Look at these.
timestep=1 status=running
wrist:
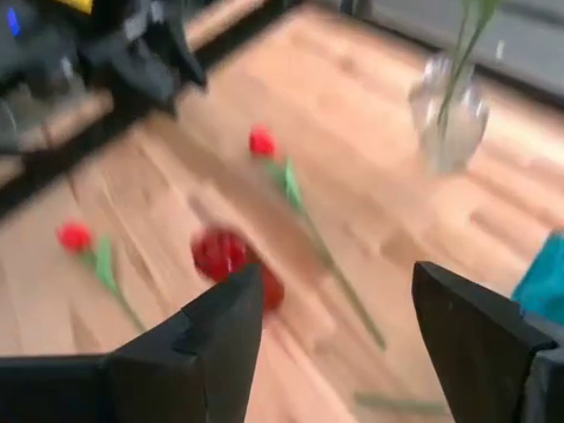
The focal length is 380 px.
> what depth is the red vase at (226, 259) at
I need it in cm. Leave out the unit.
33.2
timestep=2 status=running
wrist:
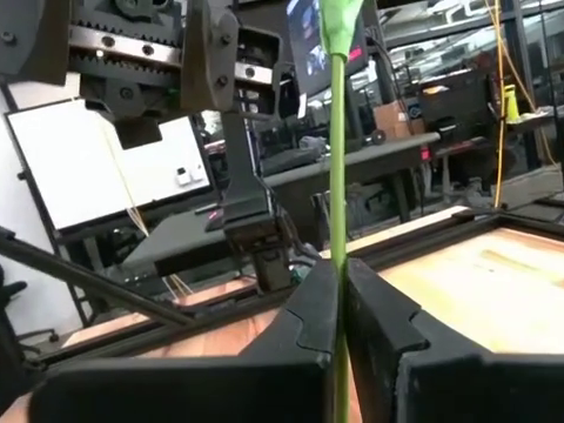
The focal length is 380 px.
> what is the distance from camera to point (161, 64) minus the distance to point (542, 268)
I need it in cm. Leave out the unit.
-20.5
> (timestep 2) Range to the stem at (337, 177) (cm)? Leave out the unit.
11.6
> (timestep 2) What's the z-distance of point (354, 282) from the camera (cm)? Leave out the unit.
8.7
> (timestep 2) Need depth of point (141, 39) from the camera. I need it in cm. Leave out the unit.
22.4
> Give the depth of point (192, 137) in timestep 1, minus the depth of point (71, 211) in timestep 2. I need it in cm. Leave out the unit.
-225.2
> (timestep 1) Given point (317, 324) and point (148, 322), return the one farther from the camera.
point (148, 322)
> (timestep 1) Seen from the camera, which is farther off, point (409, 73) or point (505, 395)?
point (409, 73)
